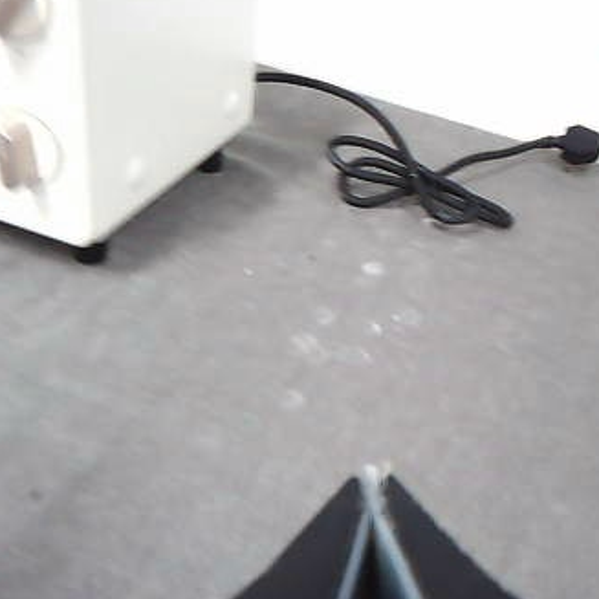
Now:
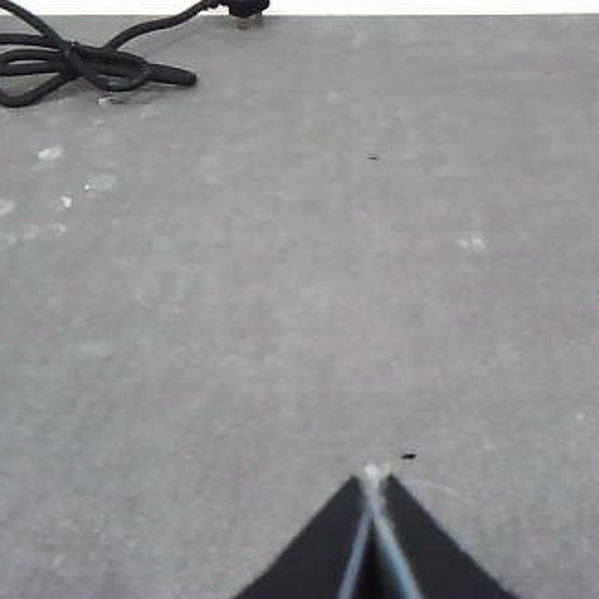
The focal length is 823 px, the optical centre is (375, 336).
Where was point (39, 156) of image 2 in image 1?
[363, 269]
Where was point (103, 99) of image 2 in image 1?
[427, 220]
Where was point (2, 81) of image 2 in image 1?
[352, 181]
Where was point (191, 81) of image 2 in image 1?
[507, 223]
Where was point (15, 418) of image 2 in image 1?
hidden
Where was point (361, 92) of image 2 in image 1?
out of view
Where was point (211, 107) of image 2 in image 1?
[518, 258]
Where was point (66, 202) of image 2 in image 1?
[375, 328]
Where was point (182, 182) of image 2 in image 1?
[475, 338]
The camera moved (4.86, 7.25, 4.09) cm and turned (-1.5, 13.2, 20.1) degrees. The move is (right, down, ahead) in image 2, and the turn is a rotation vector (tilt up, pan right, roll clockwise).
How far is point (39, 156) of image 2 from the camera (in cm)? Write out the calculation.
Match in image 1: (363, 269)
Lens distortion: small
Corrected for the turn = (363, 269) rotated by (1.5, -13.2, -20.1) degrees = (146, 287)
Parallax in y = 287 - 156 = 131 px
Pixels from centre = 287 - 336 = -49 px
Depth = (focal length * move down - pixels from centre * move ahead) / parallax = (823 * 7.25 - (-49) * 4.09) / 131 = (5966.75 - (-200.41)) / 131 = 6167.16 / 131 = 47.1 cm
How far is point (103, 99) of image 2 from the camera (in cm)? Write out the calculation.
Match in image 1: (427, 220)
Lens distortion: small
Corrected for the turn = (427, 220) rotated by (1.5, -13.2, -20.1) degrees = (192, 218)
Parallax in y = 218 - 99 = 119 px
Pixels from centre = 218 - 336 = -118 px
Depth = (focal length * move down - pixels from centre * move ahead) / parallax = (823 * 7.25 - (-118) * 4.09) / 119 = (5966.75 - (-482.62)) / 119 = 6449.37 / 119 = 54.2 cm
